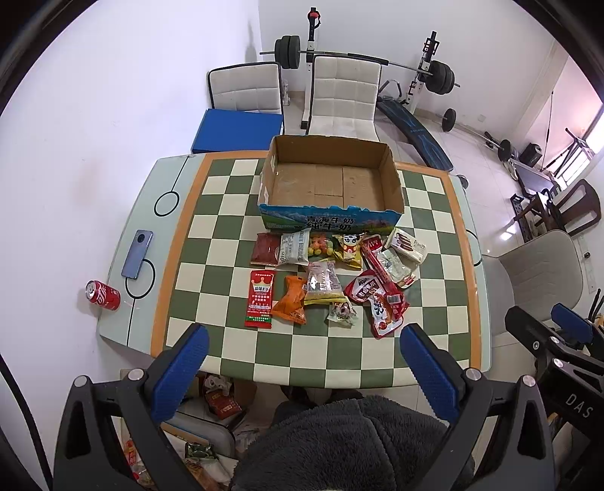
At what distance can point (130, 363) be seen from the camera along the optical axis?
1.925ft

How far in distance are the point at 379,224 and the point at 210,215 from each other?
0.460 metres

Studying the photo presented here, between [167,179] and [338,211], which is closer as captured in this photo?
[338,211]

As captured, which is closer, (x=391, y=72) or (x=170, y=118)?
(x=170, y=118)

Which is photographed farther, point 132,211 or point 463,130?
point 463,130

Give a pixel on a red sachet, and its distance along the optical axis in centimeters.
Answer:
(260,299), 52.1 centimeters

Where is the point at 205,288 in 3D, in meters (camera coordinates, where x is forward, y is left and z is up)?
(0.535, 0.251, -0.087)

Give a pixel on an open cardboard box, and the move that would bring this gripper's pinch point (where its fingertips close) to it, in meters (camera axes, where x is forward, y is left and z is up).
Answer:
[332, 181], offset (0.534, -0.078, 0.250)

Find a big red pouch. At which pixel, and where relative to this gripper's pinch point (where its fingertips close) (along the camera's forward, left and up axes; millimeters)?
[379,302], offset (386, -171, -78)

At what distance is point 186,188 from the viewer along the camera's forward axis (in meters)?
0.665

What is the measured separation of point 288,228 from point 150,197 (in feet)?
1.709

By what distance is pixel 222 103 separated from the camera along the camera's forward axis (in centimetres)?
108.2

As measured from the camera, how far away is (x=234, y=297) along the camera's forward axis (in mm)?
528

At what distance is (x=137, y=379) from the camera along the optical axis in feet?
0.207

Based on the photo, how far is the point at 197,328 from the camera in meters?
0.105

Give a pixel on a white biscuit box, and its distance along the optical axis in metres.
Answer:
(406, 246), 0.559 metres

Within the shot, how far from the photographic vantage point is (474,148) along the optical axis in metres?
1.867

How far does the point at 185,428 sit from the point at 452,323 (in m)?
0.949

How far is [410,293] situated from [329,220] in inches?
10.72

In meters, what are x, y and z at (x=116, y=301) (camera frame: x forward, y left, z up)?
(0.487, 0.545, -0.136)

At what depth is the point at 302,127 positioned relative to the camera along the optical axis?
1.840 m

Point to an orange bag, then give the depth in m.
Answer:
(291, 305), 0.487 m

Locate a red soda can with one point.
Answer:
[102, 295]
